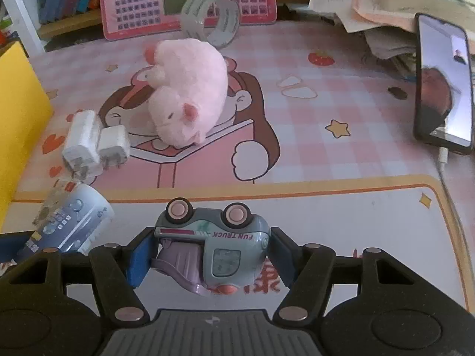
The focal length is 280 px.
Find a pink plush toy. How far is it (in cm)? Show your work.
Position in the image: (187, 75)
Edge pixels: (151, 95), (226, 90)
Size in pixels = sqrt((226 - 151)^2 + (95 - 90)^2) = 75 px
Physical size: about 6.8 cm
Depth = focal length * physical size / size in pixels = 280 * 6.8 / 75 = 25.4 cm
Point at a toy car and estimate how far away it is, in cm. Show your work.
Position in the image: (212, 249)
Edge pixels: (160, 243), (266, 252)
Size in pixels = sqrt((266 - 160)^2 + (252 - 243)^2) = 106 px
Physical size: about 4.7 cm
Depth = focal length * physical size / size in pixels = 280 * 4.7 / 106 = 12.4 cm
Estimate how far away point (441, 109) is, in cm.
20.6
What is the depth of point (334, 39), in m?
0.374
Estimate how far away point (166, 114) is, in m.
0.229
